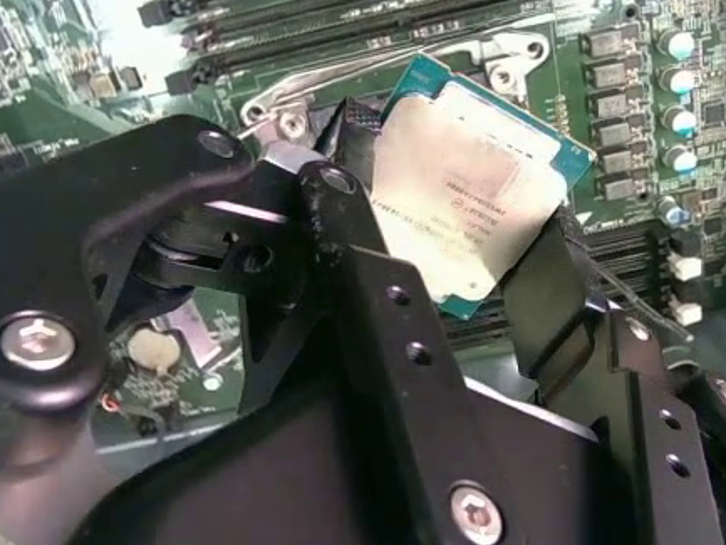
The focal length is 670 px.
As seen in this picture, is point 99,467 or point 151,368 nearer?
point 99,467

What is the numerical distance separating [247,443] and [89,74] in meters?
0.18

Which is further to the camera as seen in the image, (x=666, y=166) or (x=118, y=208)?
(x=666, y=166)

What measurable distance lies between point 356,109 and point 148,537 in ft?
0.34

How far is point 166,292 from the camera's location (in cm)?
10.5

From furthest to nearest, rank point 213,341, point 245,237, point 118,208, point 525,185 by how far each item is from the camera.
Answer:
point 213,341
point 525,185
point 245,237
point 118,208

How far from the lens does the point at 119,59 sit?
21.4 cm

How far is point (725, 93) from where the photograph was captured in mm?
215

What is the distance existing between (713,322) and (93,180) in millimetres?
246

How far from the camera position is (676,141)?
22.4 cm

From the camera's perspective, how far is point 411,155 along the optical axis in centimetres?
14.2

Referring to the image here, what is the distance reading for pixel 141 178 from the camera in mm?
92

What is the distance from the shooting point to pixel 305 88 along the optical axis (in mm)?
215

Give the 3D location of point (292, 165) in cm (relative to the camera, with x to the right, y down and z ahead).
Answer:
(-1.3, -2.0, 12.5)

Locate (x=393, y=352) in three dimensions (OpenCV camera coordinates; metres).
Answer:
(0.004, 0.009, 0.079)

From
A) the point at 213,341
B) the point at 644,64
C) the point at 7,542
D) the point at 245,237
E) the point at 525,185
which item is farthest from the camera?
the point at 213,341

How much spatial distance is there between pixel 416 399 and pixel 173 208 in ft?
0.15

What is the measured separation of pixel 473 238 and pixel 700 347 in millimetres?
147

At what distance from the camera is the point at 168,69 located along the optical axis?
0.708 feet

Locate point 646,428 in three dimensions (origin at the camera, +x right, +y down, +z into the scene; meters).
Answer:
(0.039, 0.022, 0.091)

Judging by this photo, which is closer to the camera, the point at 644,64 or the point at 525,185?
the point at 525,185

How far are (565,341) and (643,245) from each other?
5.22 inches

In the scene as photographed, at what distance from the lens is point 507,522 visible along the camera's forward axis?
0.07m
